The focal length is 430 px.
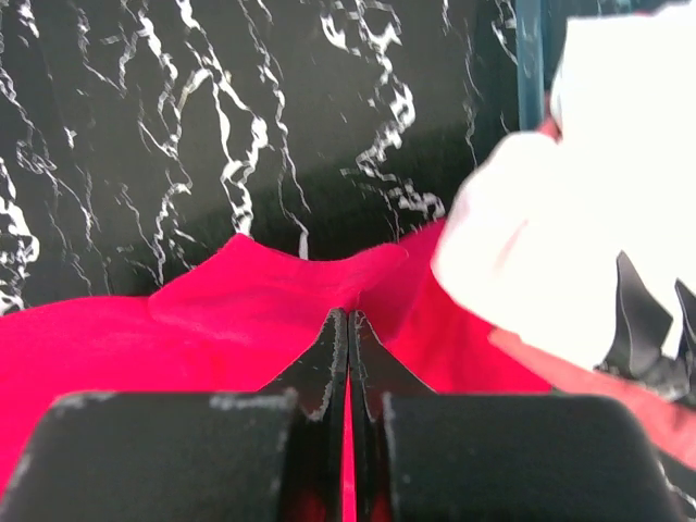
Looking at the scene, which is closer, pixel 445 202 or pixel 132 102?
pixel 445 202

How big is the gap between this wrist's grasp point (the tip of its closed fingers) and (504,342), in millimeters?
91

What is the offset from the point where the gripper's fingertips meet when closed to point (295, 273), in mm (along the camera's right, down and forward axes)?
(-36, -14, 137)

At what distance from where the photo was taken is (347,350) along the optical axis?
0.11 m

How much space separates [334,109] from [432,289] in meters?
0.15

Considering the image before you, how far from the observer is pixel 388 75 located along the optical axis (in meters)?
0.30

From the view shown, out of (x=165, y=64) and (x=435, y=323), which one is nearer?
(x=435, y=323)

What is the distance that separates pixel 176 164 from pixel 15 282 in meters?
0.17

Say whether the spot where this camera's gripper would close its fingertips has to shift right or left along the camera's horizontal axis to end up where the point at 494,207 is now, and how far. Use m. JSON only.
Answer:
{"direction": "right", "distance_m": 0.069}

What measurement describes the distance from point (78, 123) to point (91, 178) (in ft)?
0.15

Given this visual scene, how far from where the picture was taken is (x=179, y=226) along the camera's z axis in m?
0.33

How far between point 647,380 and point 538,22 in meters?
0.21

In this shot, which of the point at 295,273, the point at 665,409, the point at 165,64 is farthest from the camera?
the point at 165,64

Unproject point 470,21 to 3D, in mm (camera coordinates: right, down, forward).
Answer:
(81, -168, 290)

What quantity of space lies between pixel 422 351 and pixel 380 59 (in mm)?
206

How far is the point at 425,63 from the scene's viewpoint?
0.968 ft

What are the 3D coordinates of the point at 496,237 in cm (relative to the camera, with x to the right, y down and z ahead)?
(6.6, -1.3, 19.4)

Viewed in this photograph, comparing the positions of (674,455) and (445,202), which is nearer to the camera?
(674,455)

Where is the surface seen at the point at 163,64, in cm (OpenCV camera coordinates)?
(-14.5, -15.5, 32.5)

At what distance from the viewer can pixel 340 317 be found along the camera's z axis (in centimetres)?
13.5

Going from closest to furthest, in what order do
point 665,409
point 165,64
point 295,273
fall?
point 665,409 → point 295,273 → point 165,64

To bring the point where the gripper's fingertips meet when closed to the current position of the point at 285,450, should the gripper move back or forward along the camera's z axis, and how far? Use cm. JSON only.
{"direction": "back", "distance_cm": 11.5}

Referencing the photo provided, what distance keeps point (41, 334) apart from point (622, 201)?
0.38m

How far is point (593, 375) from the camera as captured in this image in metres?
0.19

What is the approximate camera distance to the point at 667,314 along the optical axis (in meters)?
0.17

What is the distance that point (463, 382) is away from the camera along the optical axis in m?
0.28

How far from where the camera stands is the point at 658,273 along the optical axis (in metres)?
0.18
